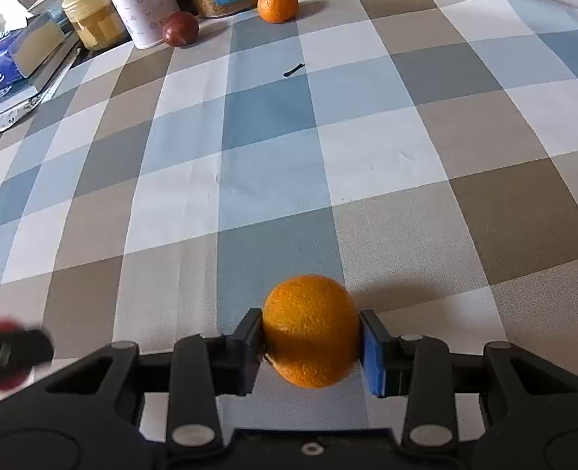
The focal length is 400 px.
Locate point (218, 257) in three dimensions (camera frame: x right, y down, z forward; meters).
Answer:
(-0.037, 0.012, 0.210)

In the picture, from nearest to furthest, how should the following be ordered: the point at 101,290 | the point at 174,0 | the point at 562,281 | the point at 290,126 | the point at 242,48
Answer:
the point at 562,281
the point at 101,290
the point at 290,126
the point at 242,48
the point at 174,0

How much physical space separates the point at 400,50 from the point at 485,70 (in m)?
0.067

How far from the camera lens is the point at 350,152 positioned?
8.90 inches

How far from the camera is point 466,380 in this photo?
0.281 ft

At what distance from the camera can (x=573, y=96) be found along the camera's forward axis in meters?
0.206

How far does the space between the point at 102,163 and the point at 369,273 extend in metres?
0.224

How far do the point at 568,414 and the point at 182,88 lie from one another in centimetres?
33.5

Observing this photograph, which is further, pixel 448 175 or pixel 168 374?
pixel 448 175

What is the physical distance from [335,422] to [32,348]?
0.125 meters

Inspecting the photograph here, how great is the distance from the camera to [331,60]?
0.932ft

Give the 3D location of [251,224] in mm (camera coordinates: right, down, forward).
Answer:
(-20, -5, 216)

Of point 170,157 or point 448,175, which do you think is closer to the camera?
point 448,175

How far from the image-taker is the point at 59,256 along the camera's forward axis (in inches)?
9.71

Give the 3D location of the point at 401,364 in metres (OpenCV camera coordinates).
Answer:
(0.027, 0.032, 0.093)

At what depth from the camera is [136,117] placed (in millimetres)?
313

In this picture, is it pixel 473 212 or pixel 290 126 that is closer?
pixel 473 212

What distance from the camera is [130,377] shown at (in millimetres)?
77

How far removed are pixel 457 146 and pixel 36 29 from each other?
54.8cm

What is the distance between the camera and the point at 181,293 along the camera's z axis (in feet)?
0.669

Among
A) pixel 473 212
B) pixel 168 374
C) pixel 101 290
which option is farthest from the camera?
pixel 101 290

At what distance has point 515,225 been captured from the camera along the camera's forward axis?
17.3cm

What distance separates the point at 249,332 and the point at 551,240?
0.478 feet
